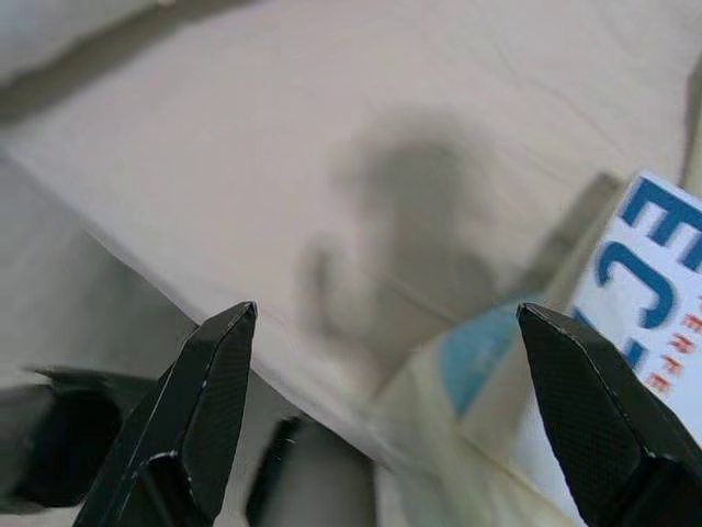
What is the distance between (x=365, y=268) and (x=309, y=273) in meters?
0.03

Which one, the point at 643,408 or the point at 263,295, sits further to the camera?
the point at 263,295

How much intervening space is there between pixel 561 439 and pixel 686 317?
12.8 cm

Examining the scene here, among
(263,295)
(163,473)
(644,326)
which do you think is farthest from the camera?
(263,295)

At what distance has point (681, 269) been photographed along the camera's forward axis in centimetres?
18.4

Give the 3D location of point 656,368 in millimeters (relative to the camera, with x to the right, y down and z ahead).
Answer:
(123, 45, 176)

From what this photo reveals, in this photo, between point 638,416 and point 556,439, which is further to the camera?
point 556,439

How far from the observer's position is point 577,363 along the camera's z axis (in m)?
0.09

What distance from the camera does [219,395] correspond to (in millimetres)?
82

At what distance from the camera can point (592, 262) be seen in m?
0.19

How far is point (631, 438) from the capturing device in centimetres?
6.9

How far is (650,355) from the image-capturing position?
0.583ft

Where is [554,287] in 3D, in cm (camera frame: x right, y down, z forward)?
(9.5, 1.4, 20.5)

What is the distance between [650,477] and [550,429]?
31mm

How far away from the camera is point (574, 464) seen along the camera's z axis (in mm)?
86

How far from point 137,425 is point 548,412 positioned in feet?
0.27

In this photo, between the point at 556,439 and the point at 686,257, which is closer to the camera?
the point at 556,439

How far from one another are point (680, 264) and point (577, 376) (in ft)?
0.46

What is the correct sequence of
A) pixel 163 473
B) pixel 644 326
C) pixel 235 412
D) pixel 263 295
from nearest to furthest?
pixel 163 473 < pixel 235 412 < pixel 644 326 < pixel 263 295

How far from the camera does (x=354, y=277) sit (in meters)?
0.23

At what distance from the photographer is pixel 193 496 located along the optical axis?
2.76 inches

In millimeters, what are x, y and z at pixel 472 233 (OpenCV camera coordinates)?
(63, -12, 226)

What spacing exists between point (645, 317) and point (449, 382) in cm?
8.5
